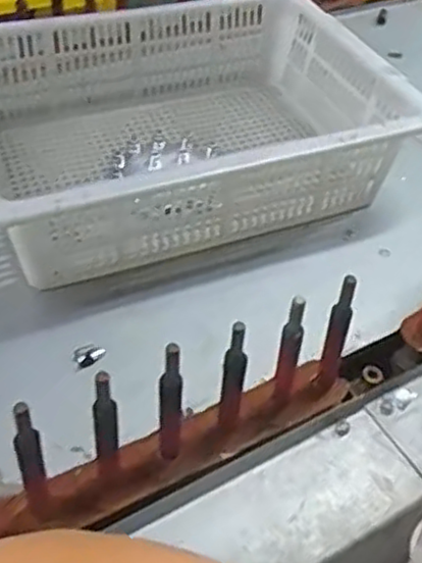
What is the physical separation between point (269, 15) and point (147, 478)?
0.682m

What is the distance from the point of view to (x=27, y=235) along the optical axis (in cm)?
64.2

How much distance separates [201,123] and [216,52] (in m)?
0.132

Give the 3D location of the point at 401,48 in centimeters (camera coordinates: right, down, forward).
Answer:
(31.7, -38.7, 113.8)

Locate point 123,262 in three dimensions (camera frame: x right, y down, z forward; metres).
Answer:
(-0.090, -0.021, 0.748)

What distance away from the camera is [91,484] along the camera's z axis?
21.85 inches

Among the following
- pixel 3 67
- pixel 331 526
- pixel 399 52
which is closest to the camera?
pixel 331 526

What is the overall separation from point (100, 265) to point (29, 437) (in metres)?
0.281

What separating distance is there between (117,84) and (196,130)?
0.141m

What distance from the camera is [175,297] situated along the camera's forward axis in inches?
29.45

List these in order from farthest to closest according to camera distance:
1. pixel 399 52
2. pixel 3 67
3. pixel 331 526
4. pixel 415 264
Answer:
pixel 399 52
pixel 3 67
pixel 415 264
pixel 331 526

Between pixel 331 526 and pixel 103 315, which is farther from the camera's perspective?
pixel 103 315

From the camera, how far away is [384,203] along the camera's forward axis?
2.802 ft

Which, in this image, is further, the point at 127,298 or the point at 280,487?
the point at 127,298

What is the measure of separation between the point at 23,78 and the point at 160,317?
1.319 feet

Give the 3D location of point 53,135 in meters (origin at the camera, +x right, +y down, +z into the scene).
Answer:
(-0.212, -0.197, 0.949)

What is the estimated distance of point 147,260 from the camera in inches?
29.74

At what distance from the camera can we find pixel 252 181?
0.717 m

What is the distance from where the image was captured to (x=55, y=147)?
3.064ft

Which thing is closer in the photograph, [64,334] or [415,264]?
[64,334]

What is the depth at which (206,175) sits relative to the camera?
2.223 feet

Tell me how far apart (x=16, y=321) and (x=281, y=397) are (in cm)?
26.6

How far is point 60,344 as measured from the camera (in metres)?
0.703
